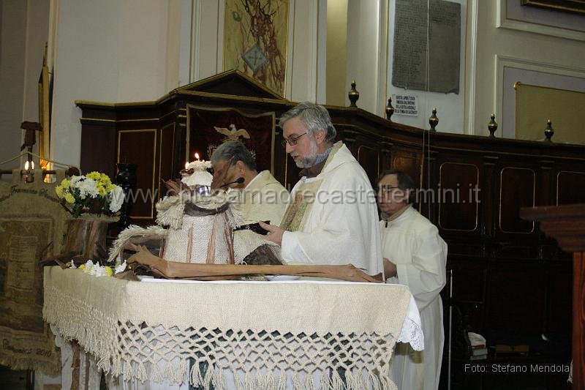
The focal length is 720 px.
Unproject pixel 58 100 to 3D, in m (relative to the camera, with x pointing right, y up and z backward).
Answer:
(-2.66, 1.07, -8.21)

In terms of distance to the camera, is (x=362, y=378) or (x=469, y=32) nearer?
(x=362, y=378)

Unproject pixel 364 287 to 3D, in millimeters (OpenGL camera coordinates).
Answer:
(253, -323, -2537)

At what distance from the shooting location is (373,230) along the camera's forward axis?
344 cm

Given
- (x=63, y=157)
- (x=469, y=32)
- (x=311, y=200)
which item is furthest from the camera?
(x=469, y=32)

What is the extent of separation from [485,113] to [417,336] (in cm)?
905

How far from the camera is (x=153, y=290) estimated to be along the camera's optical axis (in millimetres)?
2346

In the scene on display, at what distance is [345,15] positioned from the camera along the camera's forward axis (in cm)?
1019

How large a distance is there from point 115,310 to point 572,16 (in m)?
11.4

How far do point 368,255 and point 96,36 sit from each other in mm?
6166

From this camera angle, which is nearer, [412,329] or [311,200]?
[412,329]

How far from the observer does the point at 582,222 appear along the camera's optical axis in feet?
5.78

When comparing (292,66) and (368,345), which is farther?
(292,66)

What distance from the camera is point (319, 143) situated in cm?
363

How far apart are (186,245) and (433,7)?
893 cm

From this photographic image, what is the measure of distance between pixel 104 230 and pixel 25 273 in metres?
2.15

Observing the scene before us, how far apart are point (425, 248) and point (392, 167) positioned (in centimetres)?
386

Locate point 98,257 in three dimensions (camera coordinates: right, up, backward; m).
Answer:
(-1.01, -0.33, -3.76)

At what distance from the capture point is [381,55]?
10.3 m

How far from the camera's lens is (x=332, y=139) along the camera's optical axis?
12.1 feet

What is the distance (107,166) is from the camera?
8.17 metres

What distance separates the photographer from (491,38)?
1130 centimetres

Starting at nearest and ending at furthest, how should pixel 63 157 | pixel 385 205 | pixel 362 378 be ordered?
pixel 362 378
pixel 385 205
pixel 63 157
